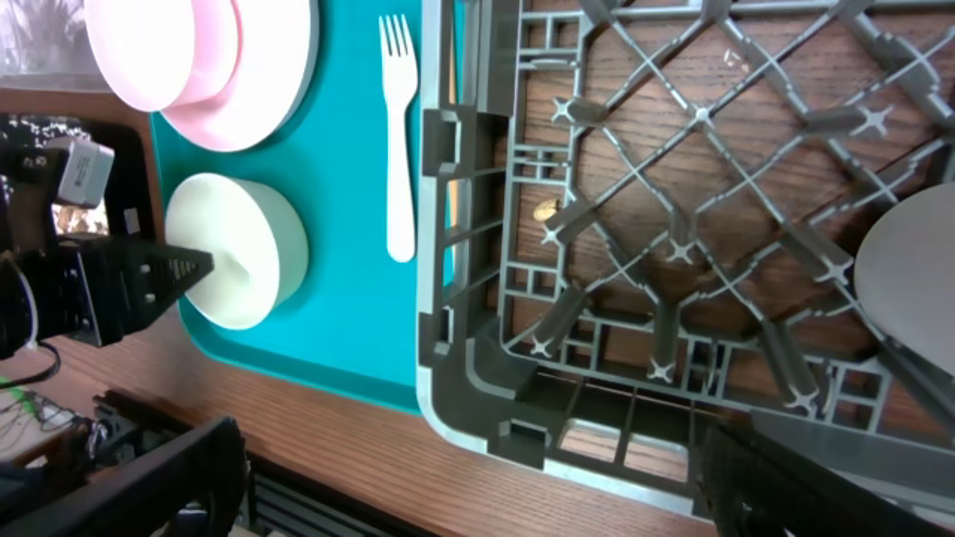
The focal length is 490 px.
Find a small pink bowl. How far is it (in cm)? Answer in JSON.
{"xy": [164, 42], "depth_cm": 33.7}
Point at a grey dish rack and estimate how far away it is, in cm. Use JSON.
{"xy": [523, 385], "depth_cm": 28.6}
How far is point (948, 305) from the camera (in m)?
0.154
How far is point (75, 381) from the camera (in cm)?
60.2
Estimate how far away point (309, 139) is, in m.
0.361
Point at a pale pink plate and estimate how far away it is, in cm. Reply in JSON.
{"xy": [227, 121], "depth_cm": 38.2}
